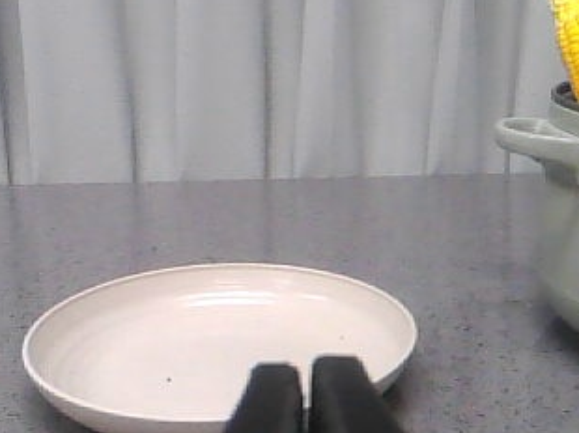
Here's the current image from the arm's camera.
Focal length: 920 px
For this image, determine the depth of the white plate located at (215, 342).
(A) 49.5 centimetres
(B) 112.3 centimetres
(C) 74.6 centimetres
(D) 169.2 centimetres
(A) 49.5 centimetres
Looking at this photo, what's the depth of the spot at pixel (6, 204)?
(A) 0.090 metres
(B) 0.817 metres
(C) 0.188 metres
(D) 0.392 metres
(B) 0.817 metres
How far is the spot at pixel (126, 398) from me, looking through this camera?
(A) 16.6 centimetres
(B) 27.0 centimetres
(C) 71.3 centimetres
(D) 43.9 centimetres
(D) 43.9 centimetres
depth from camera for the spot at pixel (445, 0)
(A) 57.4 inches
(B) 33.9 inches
(B) 33.9 inches
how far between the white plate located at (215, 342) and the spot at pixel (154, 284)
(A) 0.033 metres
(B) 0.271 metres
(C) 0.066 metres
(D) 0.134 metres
(C) 0.066 metres
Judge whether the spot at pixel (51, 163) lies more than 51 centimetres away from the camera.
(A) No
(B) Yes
(B) Yes
